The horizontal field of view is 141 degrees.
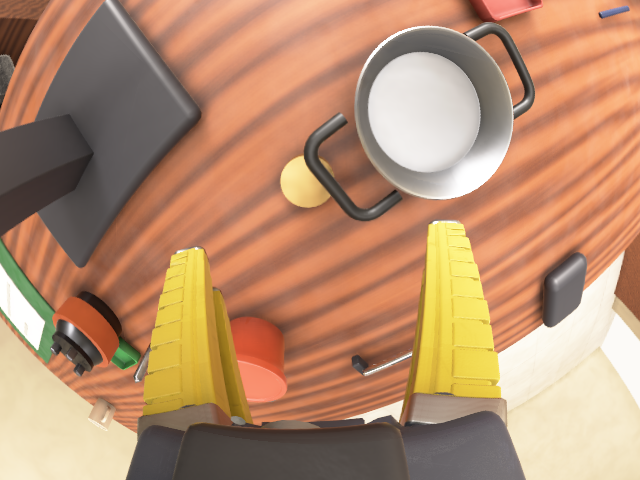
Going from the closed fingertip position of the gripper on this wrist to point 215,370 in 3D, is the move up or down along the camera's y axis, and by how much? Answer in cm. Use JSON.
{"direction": "down", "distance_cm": 2.6}

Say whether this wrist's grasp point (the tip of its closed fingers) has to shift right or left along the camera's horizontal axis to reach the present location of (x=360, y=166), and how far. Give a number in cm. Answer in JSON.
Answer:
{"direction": "right", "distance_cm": 3.5}

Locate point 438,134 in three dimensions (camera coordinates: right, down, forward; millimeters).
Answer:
(92, -82, 176)

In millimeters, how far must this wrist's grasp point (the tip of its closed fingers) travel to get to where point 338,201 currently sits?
57

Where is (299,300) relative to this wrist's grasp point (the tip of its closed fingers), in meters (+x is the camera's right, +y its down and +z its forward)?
(-0.021, 0.052, 0.134)

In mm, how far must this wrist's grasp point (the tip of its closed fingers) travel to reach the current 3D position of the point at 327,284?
128

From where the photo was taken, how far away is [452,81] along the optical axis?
15.5cm

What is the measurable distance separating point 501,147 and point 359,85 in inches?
4.66

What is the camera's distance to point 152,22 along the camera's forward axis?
13.7 centimetres

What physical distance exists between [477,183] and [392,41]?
11.8cm

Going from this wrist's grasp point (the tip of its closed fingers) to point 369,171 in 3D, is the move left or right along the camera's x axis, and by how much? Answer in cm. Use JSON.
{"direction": "right", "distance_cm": 4.3}

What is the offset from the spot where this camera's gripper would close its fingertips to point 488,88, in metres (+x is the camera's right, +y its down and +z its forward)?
(0.129, -0.130, -0.002)

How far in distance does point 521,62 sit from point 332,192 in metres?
0.189

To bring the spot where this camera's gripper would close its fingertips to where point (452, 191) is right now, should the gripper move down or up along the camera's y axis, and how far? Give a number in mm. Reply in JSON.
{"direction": "up", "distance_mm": 51}

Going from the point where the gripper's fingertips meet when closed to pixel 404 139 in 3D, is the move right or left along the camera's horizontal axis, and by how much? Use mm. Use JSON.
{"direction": "right", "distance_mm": 65}

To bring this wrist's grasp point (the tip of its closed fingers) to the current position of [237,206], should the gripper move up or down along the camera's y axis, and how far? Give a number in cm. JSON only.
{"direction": "up", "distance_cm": 4.5}

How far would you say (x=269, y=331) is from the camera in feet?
0.927

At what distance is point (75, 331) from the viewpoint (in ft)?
0.745

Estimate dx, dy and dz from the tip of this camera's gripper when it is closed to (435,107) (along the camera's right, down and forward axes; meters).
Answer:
(0.089, -0.115, 0.020)

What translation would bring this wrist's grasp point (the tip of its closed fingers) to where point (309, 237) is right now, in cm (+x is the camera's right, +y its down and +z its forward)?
(-0.8, -1.7, 9.6)
